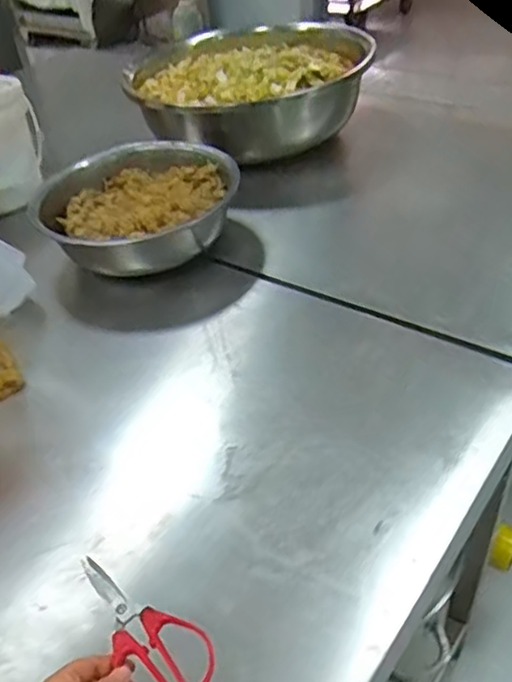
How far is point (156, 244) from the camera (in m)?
1.040
